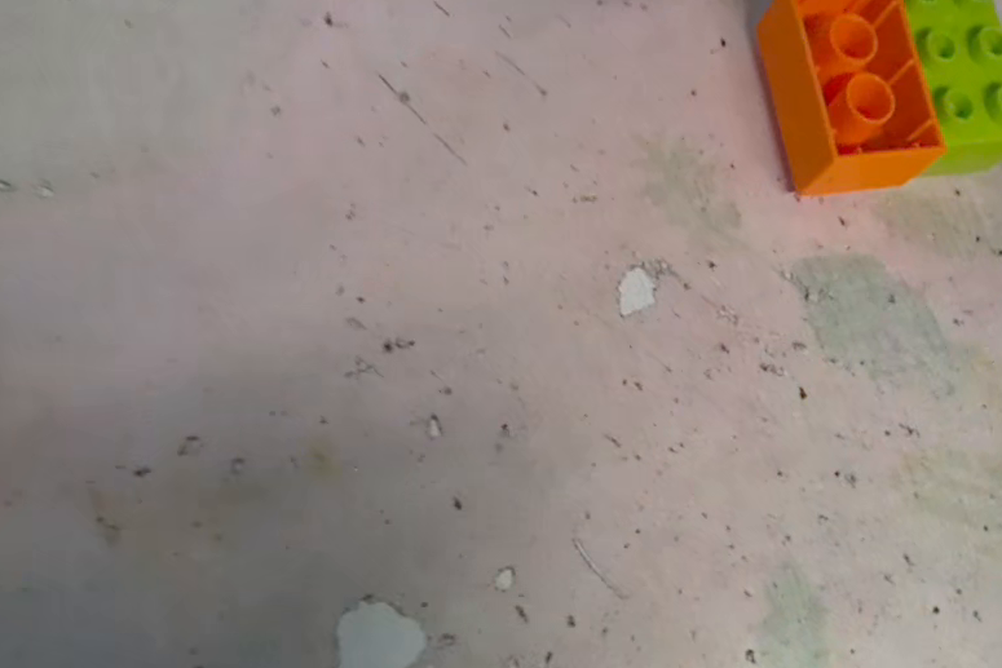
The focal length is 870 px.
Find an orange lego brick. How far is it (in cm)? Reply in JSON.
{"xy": [850, 94], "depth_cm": 22.3}
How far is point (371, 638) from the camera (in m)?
0.187
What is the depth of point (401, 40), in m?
0.222
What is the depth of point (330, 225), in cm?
20.7
